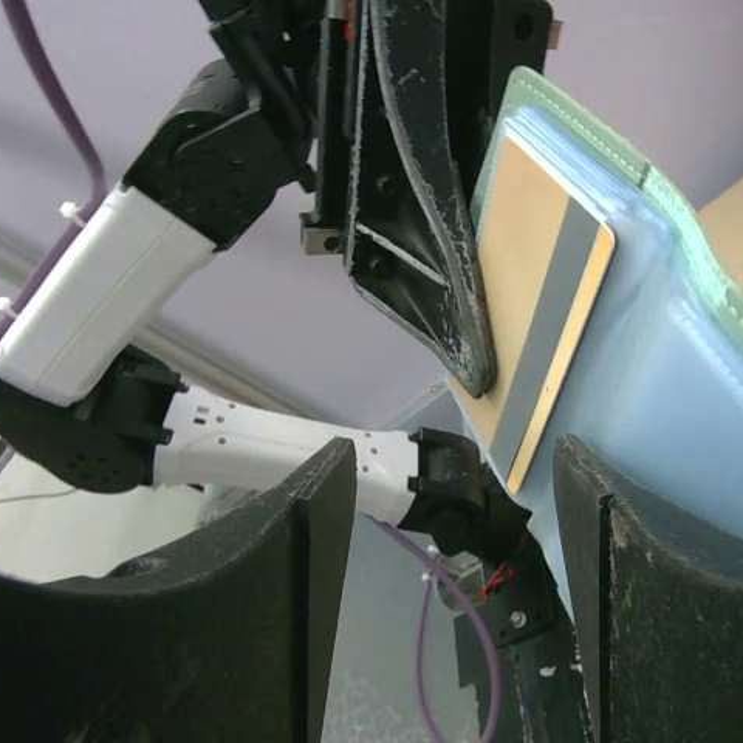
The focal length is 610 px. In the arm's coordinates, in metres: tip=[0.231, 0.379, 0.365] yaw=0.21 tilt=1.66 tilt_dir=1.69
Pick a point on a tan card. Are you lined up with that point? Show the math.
Tan card: at (527, 296)
Where the gripper would land, going straight down: right of the image
Offset right in the image: about 0.027 m, ignoring height (the point only appears left of the landing spot because of the viewpoint)
Offset up in the image: about 0.033 m
Image right, in the arm's axes = (cos(yaw), sin(yaw)) = (cos(0.21), sin(0.21)) = (0.978, 0.208)
Image up, in the arm's axes = (-sin(yaw), cos(yaw)) = (-0.208, 0.978)
Move = offset right * image right + offset up * image up = 0.027 * (0.978, 0.208) + 0.033 * (-0.208, 0.978) = (0.020, 0.038) m
Target = tip + move = (0.231, 0.379) + (0.020, 0.038) = (0.251, 0.417) m
Distance to move = sqrt(0.020^2 + 0.038^2) = 0.043 m
Lined up (within 0.02 m)? 0.043 >= 0.02, so no
